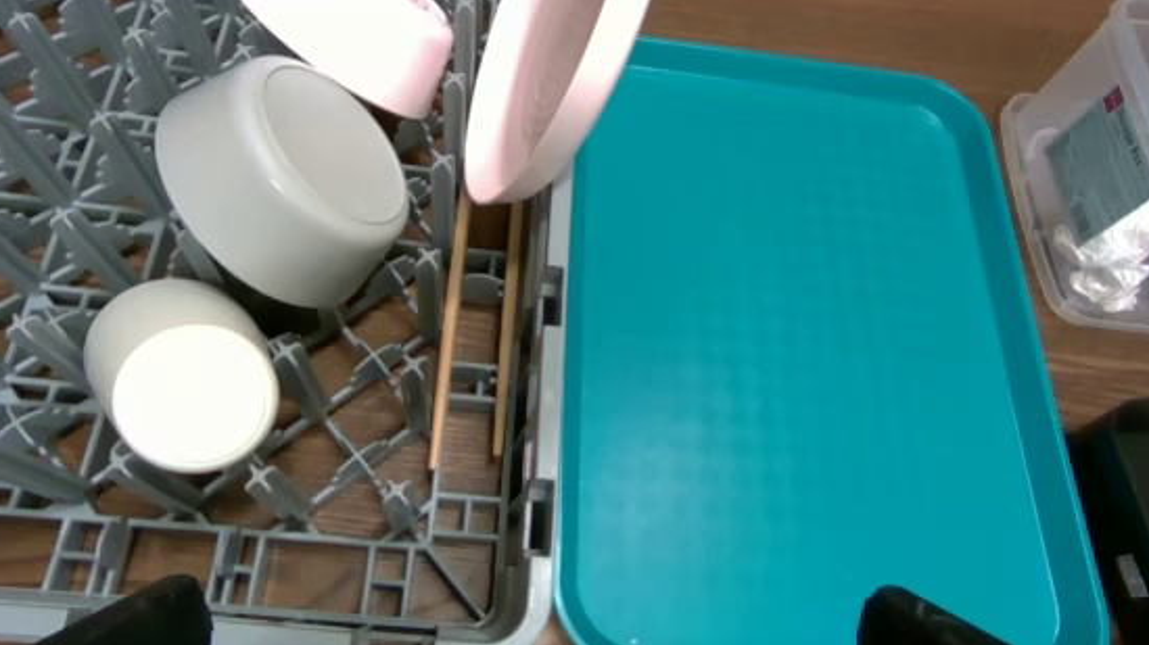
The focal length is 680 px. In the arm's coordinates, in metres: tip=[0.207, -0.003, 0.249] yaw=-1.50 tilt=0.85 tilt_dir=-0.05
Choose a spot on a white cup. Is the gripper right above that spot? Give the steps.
White cup: at (182, 393)
Going straight down, the gripper lands at: (470, 632)
Offset right in the image ≈ -0.109 m
Offset up in the image ≈ 0.079 m
Image right, in the arm's axes = (cos(yaw), sin(yaw)) = (cos(-1.50), sin(-1.50)) = (0.071, -0.997)
Image up, in the arm's axes = (-sin(yaw), cos(yaw)) = (0.997, 0.071)
Move = offset right × image right + offset up × image up = -0.109 × (0.071, -0.997) + 0.079 × (0.997, 0.071) = (0.071, 0.114) m
Goal = tip + move = (0.207, -0.003) + (0.071, 0.114) = (0.278, 0.111) m
Distance to move = √(0.071² + 0.114²) = 0.134 m
Lined up (within 0.02 m)? 0.134 ≥ 0.02, so no
